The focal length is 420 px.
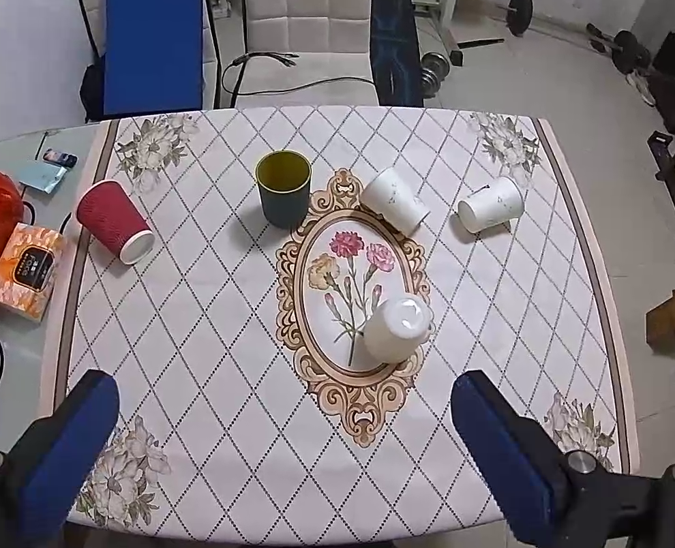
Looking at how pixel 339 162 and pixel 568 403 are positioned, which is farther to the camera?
pixel 339 162

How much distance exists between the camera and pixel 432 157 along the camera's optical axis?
2.213 feet

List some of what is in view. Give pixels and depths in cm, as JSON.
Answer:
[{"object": "white cup", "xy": [398, 328], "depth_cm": 46.0}, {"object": "red paper cup", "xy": [112, 221], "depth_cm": 50.8}, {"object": "dark green cup", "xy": [283, 187], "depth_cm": 55.8}, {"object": "orange box", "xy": [27, 271], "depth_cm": 47.9}, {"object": "patterned tablecloth", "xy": [211, 332], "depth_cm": 52.7}]

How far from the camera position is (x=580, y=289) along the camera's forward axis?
593 millimetres

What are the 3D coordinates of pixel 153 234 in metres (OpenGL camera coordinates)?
(-0.258, 0.055, -0.544)

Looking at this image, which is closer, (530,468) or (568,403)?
(530,468)

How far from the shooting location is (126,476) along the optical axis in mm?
434

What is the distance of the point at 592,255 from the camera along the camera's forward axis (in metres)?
0.621

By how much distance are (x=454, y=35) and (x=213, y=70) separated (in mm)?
1558

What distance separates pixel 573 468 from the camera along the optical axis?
0.074 metres

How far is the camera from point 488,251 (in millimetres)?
608

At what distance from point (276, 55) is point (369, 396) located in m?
1.107

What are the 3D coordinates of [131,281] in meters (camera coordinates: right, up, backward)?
(-0.294, -0.013, -0.547)

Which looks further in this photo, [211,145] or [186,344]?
[211,145]

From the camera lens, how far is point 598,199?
1610 millimetres

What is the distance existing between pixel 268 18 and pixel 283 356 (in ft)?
3.478

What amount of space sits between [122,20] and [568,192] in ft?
3.883

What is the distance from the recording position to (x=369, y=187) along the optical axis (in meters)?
0.572
